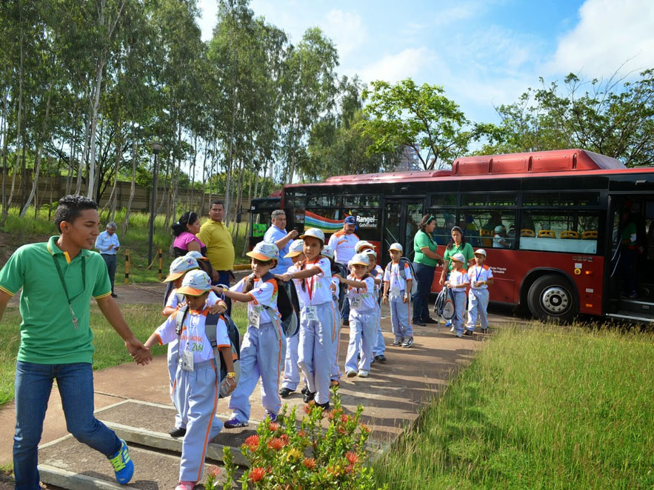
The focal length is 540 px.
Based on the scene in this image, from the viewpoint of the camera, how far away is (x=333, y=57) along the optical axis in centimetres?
3316

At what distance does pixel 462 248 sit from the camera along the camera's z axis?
937 centimetres

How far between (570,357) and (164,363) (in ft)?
16.6

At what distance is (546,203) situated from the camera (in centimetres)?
1057

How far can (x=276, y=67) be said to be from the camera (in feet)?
104

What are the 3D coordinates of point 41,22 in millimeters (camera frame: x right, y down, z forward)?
(-11713, -9117, 22150)

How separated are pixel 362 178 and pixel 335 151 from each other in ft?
94.4

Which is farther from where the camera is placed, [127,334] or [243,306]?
[243,306]

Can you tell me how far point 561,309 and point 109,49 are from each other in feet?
66.7

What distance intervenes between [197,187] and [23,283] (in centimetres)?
6370

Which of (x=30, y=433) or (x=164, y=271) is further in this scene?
(x=164, y=271)

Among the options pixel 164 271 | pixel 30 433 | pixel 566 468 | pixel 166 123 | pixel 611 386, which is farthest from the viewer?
pixel 166 123

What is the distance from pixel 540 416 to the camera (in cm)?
453

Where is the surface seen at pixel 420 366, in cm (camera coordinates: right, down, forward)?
(118, 153, 679)

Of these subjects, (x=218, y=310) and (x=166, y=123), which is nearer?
(x=218, y=310)

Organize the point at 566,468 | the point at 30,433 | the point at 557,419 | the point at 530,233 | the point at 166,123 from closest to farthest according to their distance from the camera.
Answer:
the point at 30,433 < the point at 566,468 < the point at 557,419 < the point at 530,233 < the point at 166,123

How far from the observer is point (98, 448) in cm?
328

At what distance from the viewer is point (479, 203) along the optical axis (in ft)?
38.1

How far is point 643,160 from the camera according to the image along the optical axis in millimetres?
21331

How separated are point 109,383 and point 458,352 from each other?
15.1 ft

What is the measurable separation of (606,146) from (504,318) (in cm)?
1423

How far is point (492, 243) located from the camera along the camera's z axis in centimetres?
1131

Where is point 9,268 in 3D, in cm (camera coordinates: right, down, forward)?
(-176, 13, 300)
